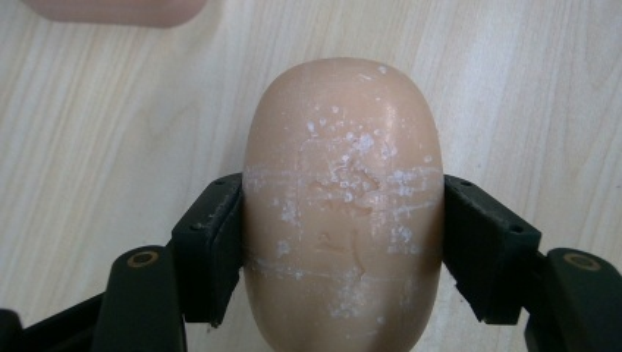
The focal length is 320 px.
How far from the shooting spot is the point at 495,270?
0.224 ft

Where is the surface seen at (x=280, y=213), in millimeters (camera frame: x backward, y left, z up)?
(-75, 7, -9)

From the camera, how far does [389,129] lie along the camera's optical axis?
75 millimetres

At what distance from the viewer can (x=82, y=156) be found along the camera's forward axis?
14.0 cm

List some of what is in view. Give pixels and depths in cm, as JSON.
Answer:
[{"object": "soap bar", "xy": [341, 198], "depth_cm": 7.2}]

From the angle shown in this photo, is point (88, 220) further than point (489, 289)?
Yes

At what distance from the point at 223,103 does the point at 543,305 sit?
0.422 feet

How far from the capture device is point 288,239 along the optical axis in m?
0.074

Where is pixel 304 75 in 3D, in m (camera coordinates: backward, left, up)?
(-0.081, 0.001, 0.025)

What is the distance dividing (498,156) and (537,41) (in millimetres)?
55

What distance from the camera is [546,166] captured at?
5.39 inches

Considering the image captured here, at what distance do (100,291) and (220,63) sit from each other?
0.113 meters

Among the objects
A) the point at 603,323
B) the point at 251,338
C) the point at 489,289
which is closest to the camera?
the point at 603,323

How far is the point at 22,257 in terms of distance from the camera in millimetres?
138

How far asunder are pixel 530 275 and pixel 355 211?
0.039m

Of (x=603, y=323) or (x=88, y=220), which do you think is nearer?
(x=603, y=323)

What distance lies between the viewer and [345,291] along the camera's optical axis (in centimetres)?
7.2

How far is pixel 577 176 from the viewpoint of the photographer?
13.6 centimetres
